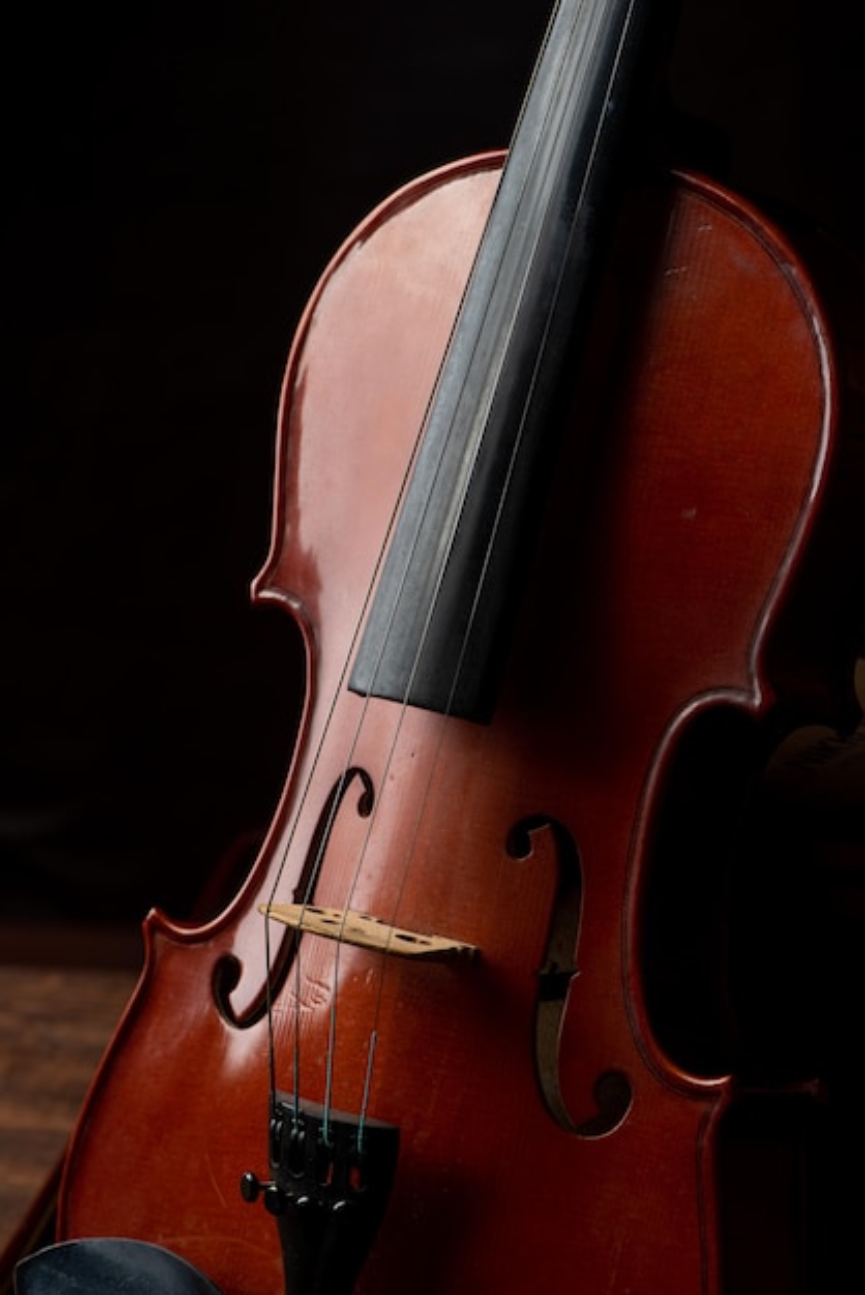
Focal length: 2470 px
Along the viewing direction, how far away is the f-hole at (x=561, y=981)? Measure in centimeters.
About 51.3 cm
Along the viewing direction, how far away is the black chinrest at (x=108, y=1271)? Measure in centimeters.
About 50.8 cm
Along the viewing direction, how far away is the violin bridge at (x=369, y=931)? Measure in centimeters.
About 51.7 cm
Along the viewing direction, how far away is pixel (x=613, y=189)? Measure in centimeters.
About 53.9 cm
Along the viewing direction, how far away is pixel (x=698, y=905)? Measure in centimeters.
About 52.4 cm
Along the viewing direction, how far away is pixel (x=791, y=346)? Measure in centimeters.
About 51.9 cm
